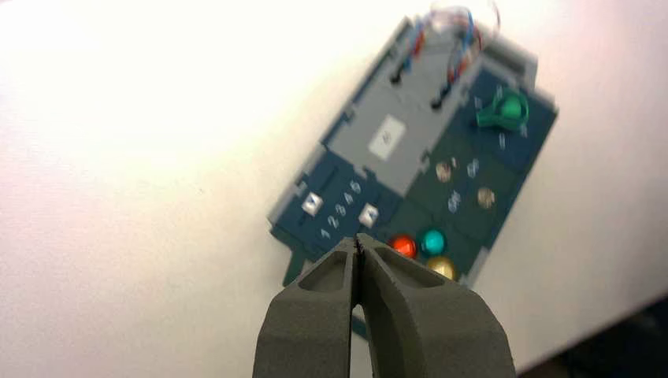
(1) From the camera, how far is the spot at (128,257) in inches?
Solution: 16.4 inches.
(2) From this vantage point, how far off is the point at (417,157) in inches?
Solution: 15.2 inches.
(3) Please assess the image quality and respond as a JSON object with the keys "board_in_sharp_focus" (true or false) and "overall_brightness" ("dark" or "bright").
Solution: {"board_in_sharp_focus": false, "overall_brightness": "bright"}
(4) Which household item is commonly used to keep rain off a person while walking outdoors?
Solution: An umbrella
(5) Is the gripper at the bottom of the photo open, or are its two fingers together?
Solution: Fingers together
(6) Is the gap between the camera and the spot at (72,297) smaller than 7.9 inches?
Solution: No.
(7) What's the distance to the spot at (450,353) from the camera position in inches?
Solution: 2.7 inches.
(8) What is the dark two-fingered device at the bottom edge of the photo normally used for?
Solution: It is normally used for grasping and holding objects.
